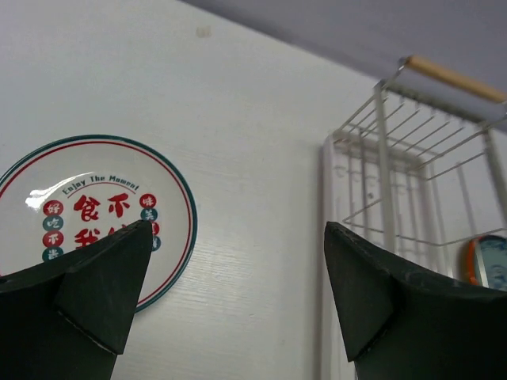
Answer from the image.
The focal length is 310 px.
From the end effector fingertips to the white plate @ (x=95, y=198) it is 25.0 cm.
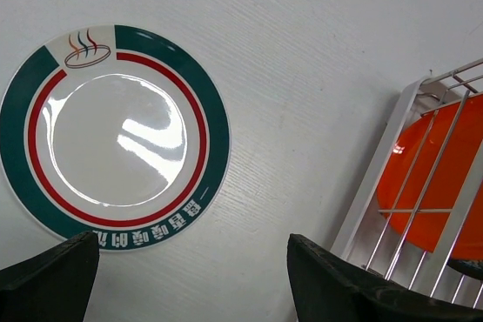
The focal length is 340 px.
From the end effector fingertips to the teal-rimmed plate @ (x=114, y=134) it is 19.5 cm.
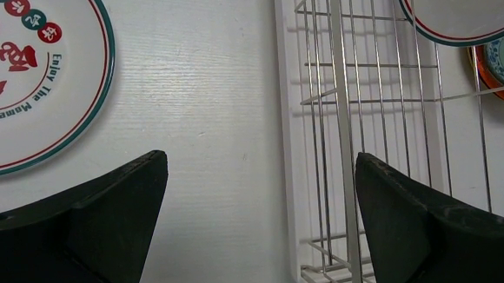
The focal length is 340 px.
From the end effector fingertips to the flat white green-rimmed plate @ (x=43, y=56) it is 24.6 cm.
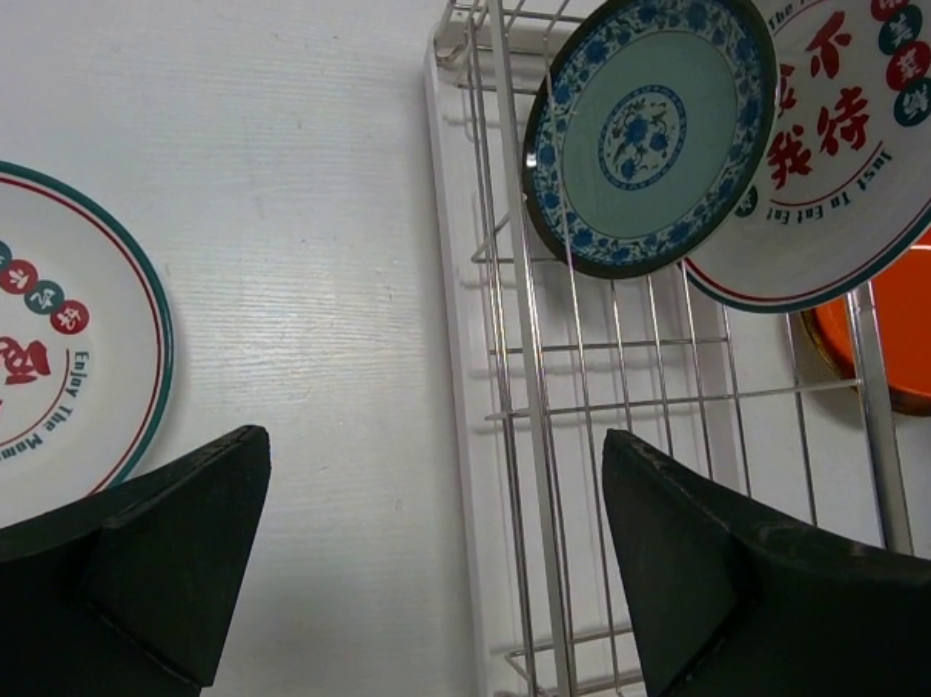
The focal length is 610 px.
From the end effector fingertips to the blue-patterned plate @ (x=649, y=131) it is 24.8 cm.
